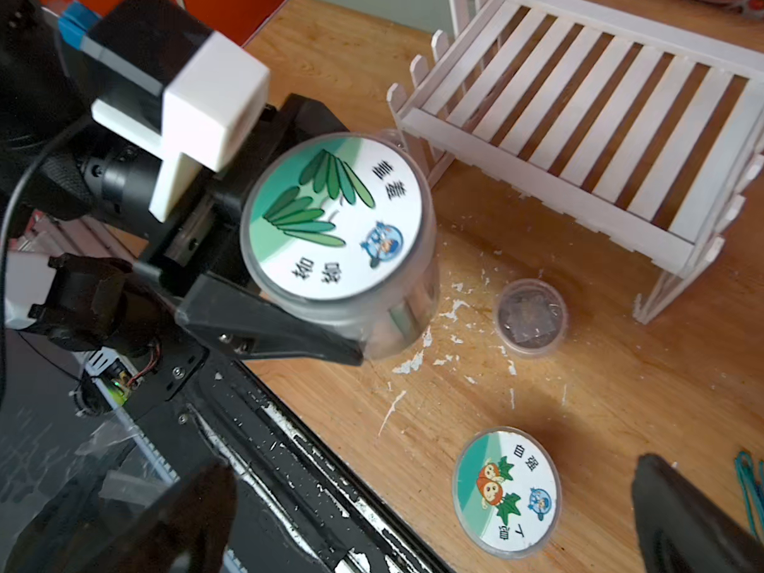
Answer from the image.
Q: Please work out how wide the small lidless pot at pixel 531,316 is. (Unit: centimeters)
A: Close to 6.8 cm.
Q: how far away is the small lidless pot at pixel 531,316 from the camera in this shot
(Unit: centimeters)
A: I'd say 39.8 cm.
